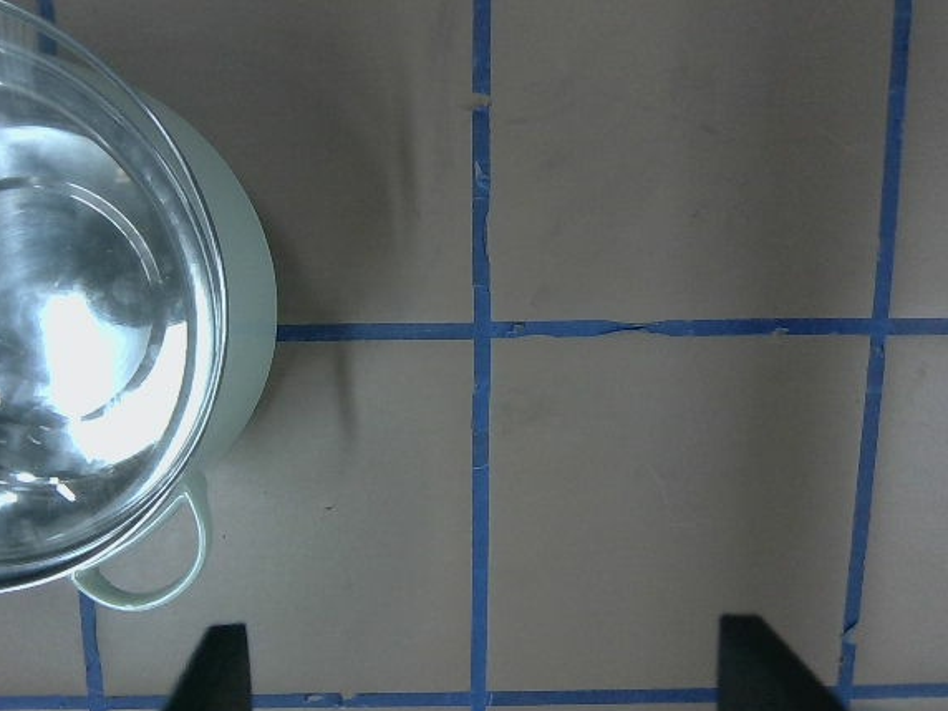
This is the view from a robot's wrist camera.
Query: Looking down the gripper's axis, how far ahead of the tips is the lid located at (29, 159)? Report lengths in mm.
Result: Still 232 mm.
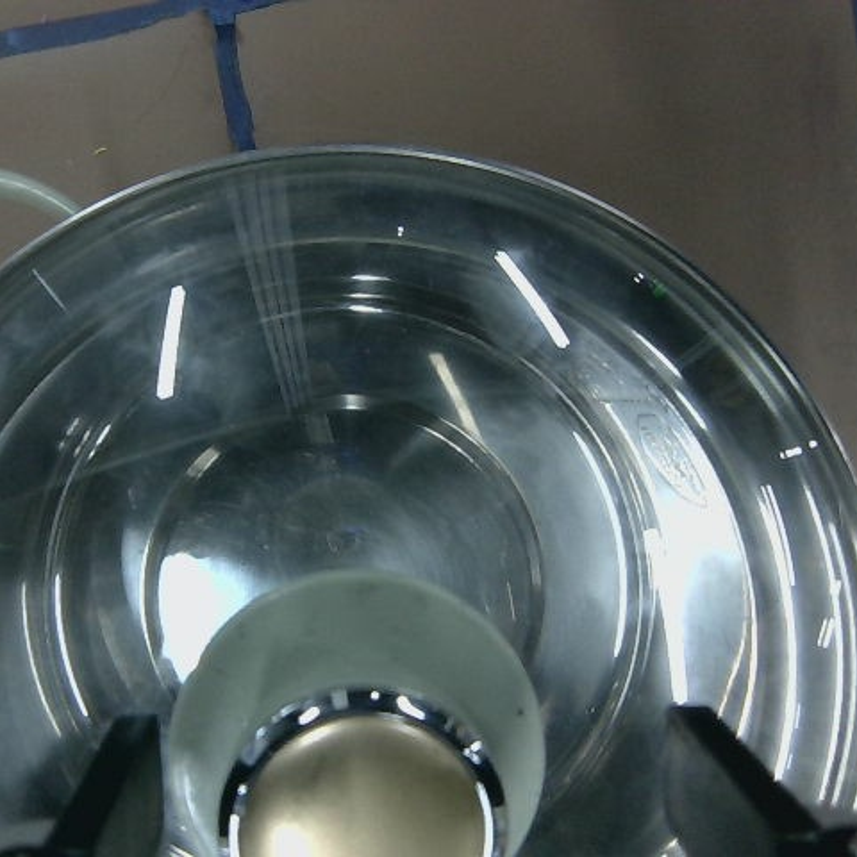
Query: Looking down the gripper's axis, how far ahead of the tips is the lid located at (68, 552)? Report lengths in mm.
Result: Still 84 mm.
